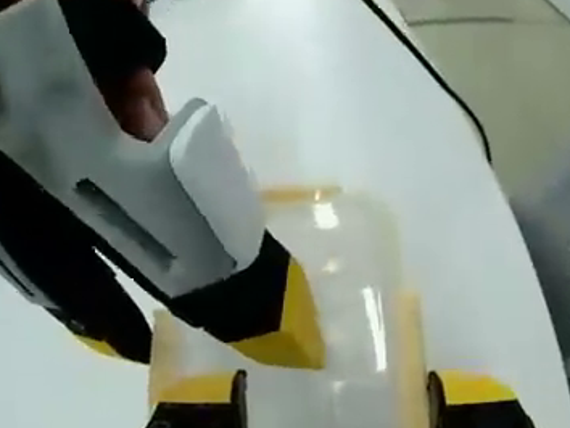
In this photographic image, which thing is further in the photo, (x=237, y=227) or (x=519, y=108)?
(x=519, y=108)

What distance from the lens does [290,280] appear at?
8.7cm

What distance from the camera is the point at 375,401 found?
170 mm

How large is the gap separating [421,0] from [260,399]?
227.8 centimetres

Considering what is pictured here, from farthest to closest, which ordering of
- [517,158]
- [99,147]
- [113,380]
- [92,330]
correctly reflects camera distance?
1. [517,158]
2. [113,380]
3. [92,330]
4. [99,147]

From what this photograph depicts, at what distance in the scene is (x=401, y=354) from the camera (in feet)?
0.591

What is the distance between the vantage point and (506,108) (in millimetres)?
1193

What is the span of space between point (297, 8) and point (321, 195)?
1.027 feet

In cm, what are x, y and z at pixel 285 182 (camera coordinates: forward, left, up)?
(26.1, 0.0, 2.4)

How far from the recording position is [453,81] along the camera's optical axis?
1324 mm

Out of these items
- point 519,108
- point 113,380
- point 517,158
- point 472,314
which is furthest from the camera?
point 519,108

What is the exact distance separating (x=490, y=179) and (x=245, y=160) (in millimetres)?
197

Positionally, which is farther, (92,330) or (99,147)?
(92,330)

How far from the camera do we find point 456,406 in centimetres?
6.9

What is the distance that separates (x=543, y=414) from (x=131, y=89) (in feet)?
0.821

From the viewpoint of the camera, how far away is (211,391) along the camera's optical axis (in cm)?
9.0

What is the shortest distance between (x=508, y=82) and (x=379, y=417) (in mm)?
1640

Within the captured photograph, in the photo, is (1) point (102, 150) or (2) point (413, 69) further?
(2) point (413, 69)

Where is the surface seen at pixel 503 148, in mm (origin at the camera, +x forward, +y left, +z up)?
(1108, -831, 258)

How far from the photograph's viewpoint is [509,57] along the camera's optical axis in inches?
52.98

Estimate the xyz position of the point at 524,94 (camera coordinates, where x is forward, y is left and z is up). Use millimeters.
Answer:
(1212, -1071, 562)

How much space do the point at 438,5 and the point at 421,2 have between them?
0.373 ft

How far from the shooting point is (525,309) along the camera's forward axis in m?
0.172
